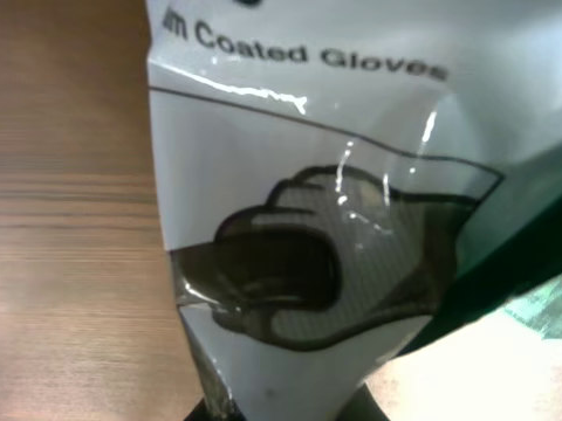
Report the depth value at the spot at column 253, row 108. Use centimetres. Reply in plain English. From where the picture was taken, the spot at column 253, row 108 is about 20.8 cm away.
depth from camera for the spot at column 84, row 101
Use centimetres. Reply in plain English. Seen from the camera, the spot at column 84, row 101 lies at a depth of 21.6 cm.
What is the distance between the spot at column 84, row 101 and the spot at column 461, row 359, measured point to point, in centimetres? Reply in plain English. Measured point to point, the spot at column 84, row 101 and the spot at column 461, row 359 are 29.0 cm apart.
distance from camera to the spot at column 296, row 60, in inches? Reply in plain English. Along the camera's viewing axis, the spot at column 296, row 60 is 7.7 in out.
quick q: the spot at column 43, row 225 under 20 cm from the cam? No
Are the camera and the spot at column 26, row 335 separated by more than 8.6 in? Yes
